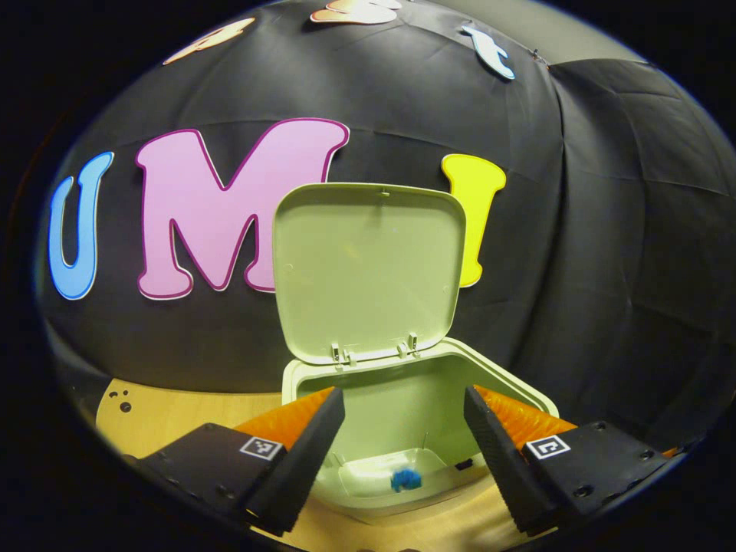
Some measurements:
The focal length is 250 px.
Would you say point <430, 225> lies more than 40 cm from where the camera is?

No

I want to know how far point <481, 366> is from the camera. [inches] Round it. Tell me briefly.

The distance from the camera to point <481, 366> is 8 in.

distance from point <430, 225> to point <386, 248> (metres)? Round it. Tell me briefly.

Between point <430, 225> and point <386, 248>, the distance is 0.05 m.

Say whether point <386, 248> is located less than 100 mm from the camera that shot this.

No

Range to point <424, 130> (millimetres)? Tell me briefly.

In camera coordinates, point <424, 130> has a depth of 335 mm.

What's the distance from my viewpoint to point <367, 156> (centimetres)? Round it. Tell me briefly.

Along the camera's viewing axis, point <367, 156> is 33 cm out.

